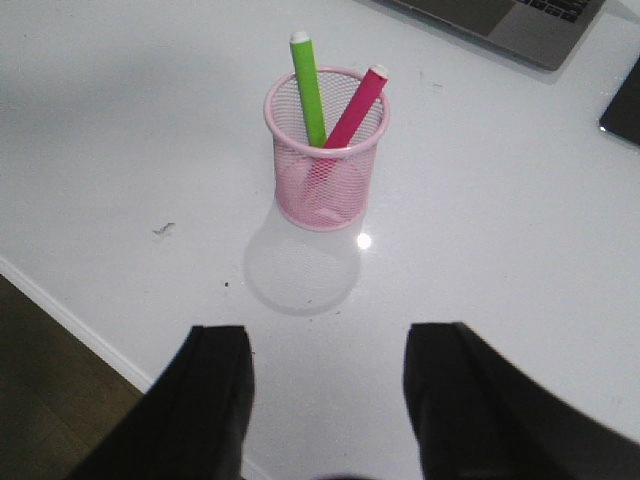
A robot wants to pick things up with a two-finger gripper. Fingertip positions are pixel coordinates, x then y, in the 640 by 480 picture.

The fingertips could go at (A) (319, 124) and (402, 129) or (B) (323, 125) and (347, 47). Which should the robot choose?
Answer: A

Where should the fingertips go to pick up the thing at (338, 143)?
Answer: [[278, 72], [395, 95]]

